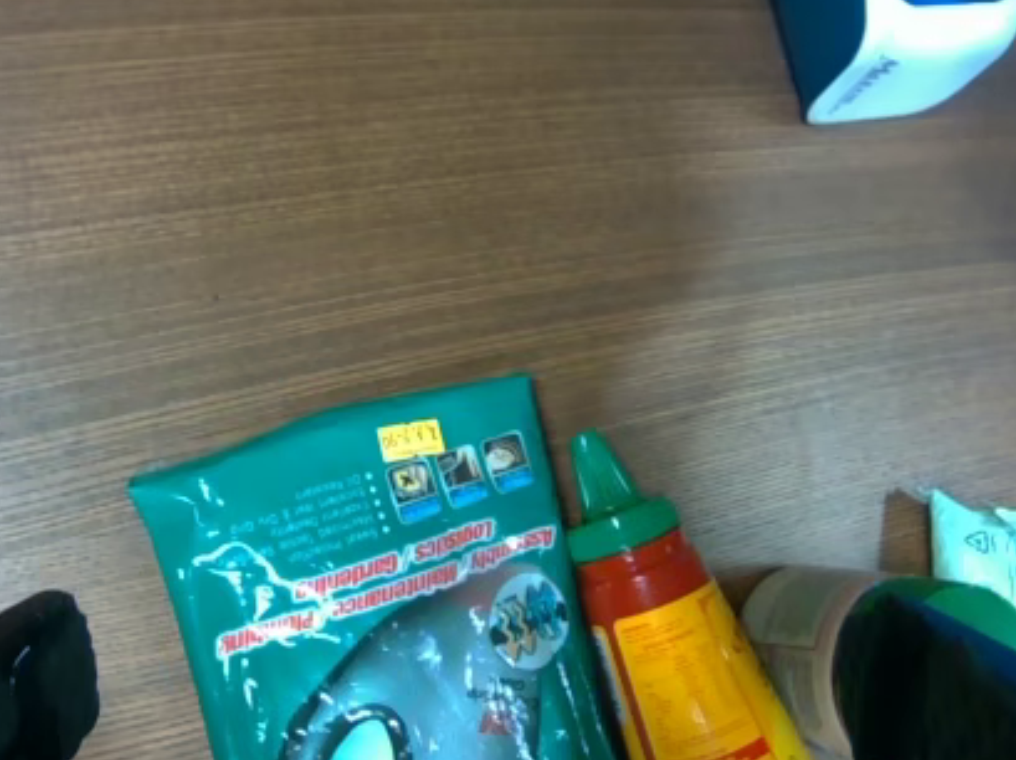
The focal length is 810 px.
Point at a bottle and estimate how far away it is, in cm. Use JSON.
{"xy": [706, 723], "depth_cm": 25.4}
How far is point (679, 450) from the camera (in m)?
0.325
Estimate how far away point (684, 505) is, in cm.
32.1
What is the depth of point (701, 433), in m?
0.330
